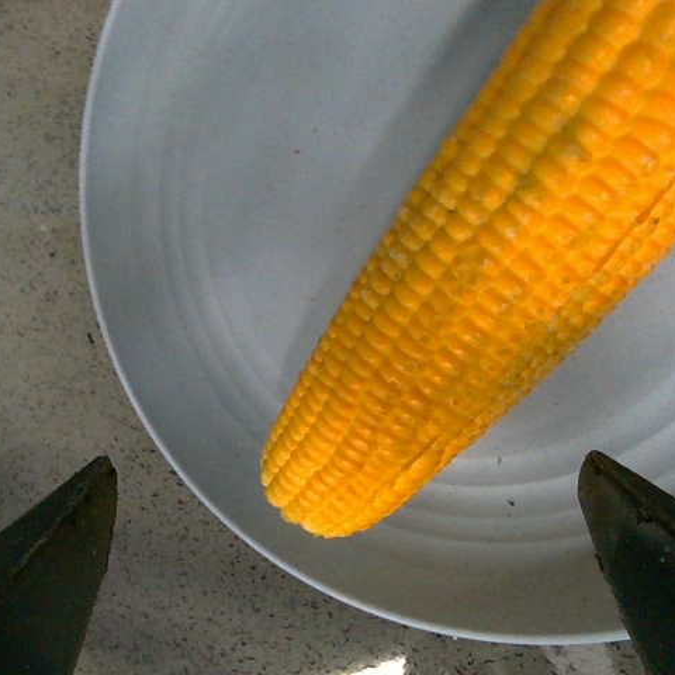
In the eye-in-hand camera, the up/down gap between the gripper's aim and the corn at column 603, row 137 is 5.3 centimeters up.
My fingers reach the plate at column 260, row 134 once I move 2.0 centimeters left, 3.9 centimeters up and 10.8 centimeters forward.
For alignment with the corn, the direction of travel is right.
Along where the gripper points, the separation between its tips and the corn is 2.4 centimeters.
